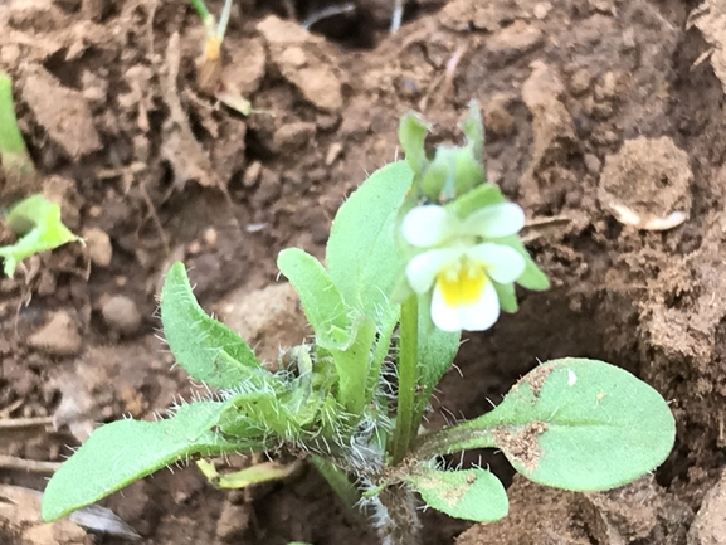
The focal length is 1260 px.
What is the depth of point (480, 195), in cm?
11.3
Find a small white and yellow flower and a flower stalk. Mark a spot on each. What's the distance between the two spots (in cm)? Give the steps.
Small white and yellow flower: at (463, 262), depth ~ 11.8 cm
Flower stalk: at (407, 378), depth ~ 13.6 cm
Difference across the image ~ 1.3 cm
Depth difference = 13.6 - 11.8 = 1.8 cm
Total distance = sqrt(difference across the image**2 + depth difference**2) = sqrt(1.3**2 + 1.8**2) = 2.2 cm
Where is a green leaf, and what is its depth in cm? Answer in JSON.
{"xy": [571, 426], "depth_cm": 13.5}
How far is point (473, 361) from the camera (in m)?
0.163
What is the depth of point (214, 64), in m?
0.166
